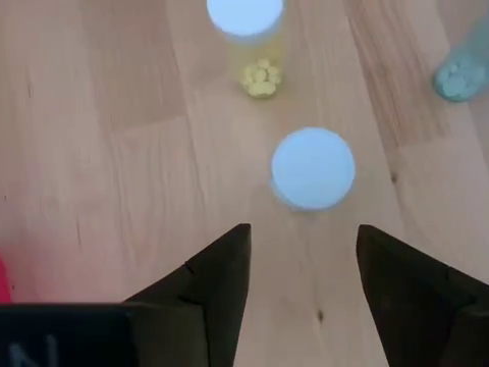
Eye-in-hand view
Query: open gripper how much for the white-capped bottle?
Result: 2.6 centimeters.
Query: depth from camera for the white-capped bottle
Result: 10.3 centimeters.
